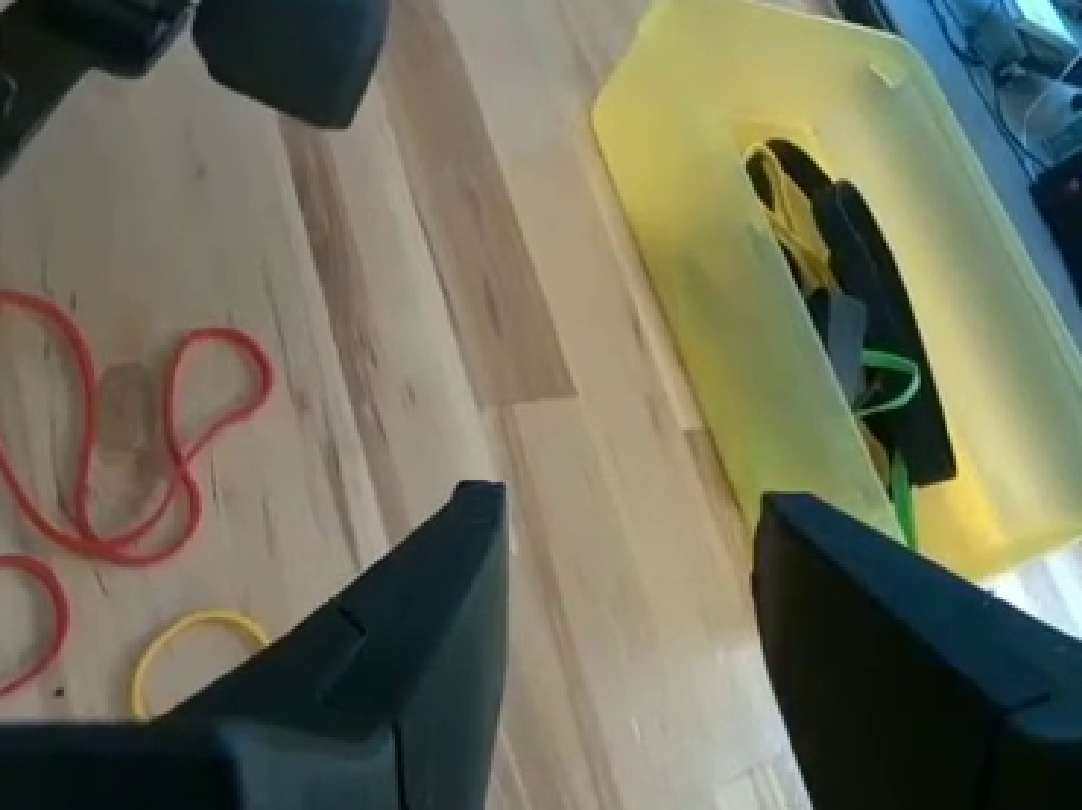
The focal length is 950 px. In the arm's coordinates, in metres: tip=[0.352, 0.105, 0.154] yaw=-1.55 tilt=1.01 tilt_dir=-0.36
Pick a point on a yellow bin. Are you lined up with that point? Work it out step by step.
Yellow bin: pixel (747, 71)
Where the gripper would land if lowered straight down: (254, 732)
Error right in the image ≈ 0.174 m
Error up in the image ≈ 0.304 m
Image right, in the arm's axes = (cos(yaw), sin(yaw)) = (cos(-1.55), sin(-1.55)) = (0.021, -1.000)
Image up, in the arm's axes = (-sin(yaw), cos(yaw)) = (1.000, 0.021)
Move = error right × image right + error up × image up = 0.174 × (0.021, -1.000) + 0.304 × (1.000, 0.021) = (0.308, -0.168) m
Goal = tip + move = (0.352, 0.105) + (0.308, -0.168) = (0.660, -0.063) m
Length of the move = √(0.308² + (-0.168)²) = 0.351 m
Lined up (within 0.02 m)? 0.351 ≥ 0.02, so no
